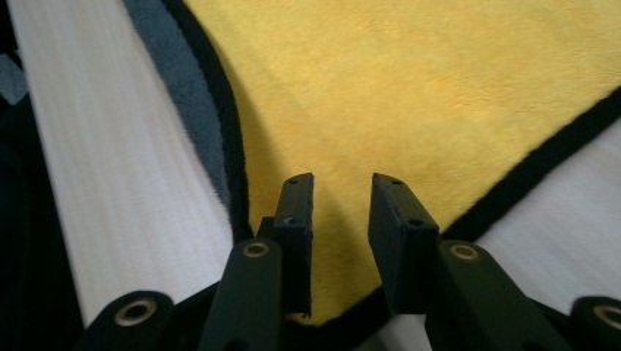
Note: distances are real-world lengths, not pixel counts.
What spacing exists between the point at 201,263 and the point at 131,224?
0.038m

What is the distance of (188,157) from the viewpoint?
0.142 meters

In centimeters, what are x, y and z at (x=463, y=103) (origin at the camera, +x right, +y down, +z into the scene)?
(6.4, -3.0, 13.3)

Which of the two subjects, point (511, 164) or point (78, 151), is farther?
point (78, 151)

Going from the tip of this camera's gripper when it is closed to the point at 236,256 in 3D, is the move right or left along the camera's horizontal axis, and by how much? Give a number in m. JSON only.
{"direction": "left", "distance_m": 0.024}

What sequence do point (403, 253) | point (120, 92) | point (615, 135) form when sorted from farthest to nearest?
point (120, 92) > point (615, 135) > point (403, 253)

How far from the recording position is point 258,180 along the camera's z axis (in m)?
0.126

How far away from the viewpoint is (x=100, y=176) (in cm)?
14.6

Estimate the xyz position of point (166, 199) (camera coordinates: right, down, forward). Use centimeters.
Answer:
(-6.0, 1.0, 13.4)

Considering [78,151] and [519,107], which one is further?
[78,151]

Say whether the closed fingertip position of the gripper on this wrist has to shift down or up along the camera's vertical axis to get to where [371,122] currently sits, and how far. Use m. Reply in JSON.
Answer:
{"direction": "up", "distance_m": 0.029}

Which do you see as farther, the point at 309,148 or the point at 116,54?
the point at 116,54

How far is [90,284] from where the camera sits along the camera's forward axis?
4.77 inches

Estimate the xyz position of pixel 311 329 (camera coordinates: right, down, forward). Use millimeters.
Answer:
(0, 44, 90)

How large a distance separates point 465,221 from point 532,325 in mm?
67

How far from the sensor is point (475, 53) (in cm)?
14.4

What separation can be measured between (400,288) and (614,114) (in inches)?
4.61

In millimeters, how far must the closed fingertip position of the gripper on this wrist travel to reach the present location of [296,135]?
38

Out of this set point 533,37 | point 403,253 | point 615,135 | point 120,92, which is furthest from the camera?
point 120,92

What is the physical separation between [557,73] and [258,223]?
0.136m

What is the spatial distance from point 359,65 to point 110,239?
0.133 metres

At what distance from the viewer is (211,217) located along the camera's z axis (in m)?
0.127

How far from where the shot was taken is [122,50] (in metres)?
0.188

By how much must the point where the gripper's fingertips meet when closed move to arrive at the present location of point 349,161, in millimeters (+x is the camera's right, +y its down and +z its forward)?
(7, -12, 16)

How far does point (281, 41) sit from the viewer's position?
0.555ft

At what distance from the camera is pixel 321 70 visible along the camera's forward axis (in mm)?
154

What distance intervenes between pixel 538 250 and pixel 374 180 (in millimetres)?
62
